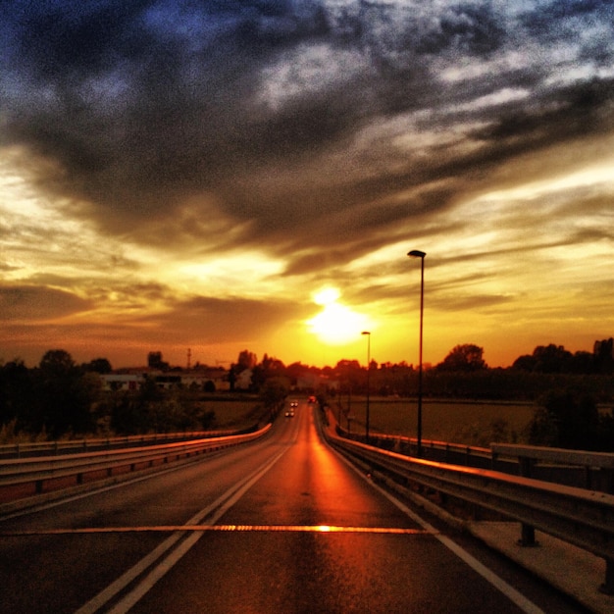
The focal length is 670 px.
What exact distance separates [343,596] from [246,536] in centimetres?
334

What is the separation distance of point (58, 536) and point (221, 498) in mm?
4963

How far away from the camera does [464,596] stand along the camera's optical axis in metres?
6.26

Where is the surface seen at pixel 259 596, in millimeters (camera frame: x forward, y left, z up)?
(6230, 439, -2677)

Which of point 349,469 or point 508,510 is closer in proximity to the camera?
point 508,510

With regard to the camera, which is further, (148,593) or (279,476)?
(279,476)

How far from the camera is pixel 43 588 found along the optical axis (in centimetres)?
640

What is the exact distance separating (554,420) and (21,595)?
73441 mm

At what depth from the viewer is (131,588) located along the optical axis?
6.44 meters

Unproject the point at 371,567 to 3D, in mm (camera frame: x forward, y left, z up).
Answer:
(7449, -709, -2876)

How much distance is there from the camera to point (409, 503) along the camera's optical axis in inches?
543

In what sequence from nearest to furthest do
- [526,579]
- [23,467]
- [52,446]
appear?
[526,579] < [23,467] < [52,446]

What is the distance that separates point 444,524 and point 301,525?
2.34 m

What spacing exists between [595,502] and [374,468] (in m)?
19.9

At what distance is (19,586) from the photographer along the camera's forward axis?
6.52 meters

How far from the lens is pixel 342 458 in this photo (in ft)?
118

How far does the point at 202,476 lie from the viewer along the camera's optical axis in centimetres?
2073

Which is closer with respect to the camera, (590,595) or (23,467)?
(590,595)

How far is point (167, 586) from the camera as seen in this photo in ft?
21.5

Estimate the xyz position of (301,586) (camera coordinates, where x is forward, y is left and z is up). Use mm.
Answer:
(6641, 53, -2747)

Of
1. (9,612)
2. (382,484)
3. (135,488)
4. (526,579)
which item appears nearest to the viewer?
(9,612)

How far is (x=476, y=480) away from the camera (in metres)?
9.66

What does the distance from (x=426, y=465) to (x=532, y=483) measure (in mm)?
6267
